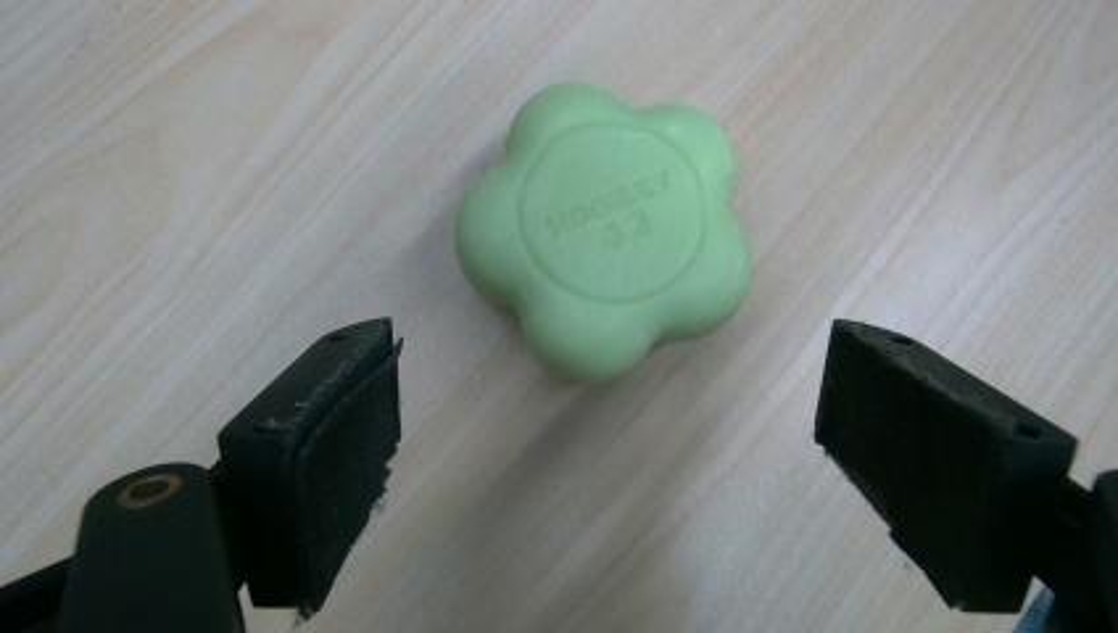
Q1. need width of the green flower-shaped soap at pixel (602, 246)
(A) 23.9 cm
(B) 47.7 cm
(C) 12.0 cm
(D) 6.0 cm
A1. (D) 6.0 cm

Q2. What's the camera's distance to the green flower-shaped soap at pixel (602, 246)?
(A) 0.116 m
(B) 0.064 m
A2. (A) 0.116 m

